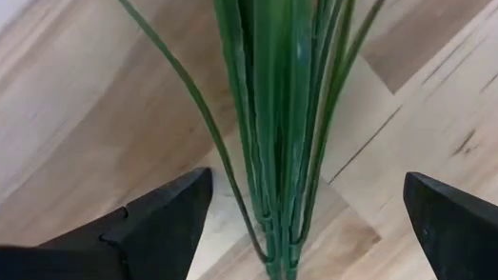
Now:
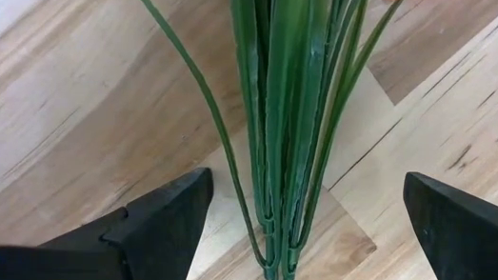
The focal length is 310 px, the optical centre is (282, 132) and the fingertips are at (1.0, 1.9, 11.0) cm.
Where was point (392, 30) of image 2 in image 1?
[388, 15]
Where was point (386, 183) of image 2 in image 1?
[387, 173]
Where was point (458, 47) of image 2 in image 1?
[457, 29]
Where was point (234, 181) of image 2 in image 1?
[230, 181]
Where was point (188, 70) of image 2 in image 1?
[174, 73]
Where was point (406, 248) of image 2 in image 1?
[410, 238]
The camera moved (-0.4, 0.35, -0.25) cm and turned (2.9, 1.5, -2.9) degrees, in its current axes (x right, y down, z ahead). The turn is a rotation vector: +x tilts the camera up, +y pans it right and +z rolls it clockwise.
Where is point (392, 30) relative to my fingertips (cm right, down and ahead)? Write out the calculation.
Match in image 1: (388, 15)
Lens distortion: small
Without the rotation = (388, 15) rotated by (-2.9, -1.5, 2.9) degrees = (383, 39)
Parallax in x = 383 − 392 = -9 px, too small to triangulate
Depth by eye ≈ 10.1 cm
Right of the camera = (x − centre x) × depth ÷ focal length = (392 − 282) × 10.1 ÷ 310 = 3.6 cm
Down from the camera = (y − centre y) × depth ÷ focal length = (30 − 132) × 10.1 ÷ 310 = -3.3 cm
From the fingertips = (right, down, depth) − fingertips = (3.6, -3.3, 10.1) − (1.0, 1.9, 11.0) = (2.6, -5.2, -0.9) cm
Between the fingers? no
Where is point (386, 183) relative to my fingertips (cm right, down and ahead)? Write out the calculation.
Match in image 1: (387, 173)
Lens distortion: small
Without the rotation = (387, 173) rotated by (-2.9, -1.5, 2.9) degrees = (376, 194)
Parallax in y = 194 − 183 = 11 px
Pixels from centre = 194 − 132 = 62 px
Depth = (focal length × move down − pixels from centre × move ahead) ÷ parallax = (310 × 0.35 − 62 × (-0.25)) ÷ 11 = (108.5 − (-15.5)) ÷ 11 = 124 ÷ 11 = 11.3 cm
Right of the camera = (x − centre x) × depth ÷ focal length = (386 − 282) × 11.3 ÷ 310 = 3.8 cm
Down from the camera = (y − centre y) × depth ÷ focal length = (183 − 132) × 11.3 ÷ 310 = 1.9 cm
From the fingertips = (right, down, depth) − fingertips = (3.8, 1.9, 11.3) − (1.0, 1.9, 11.0) = (2.8, 0.0, 0.3) cm
Between the fingers? maybe
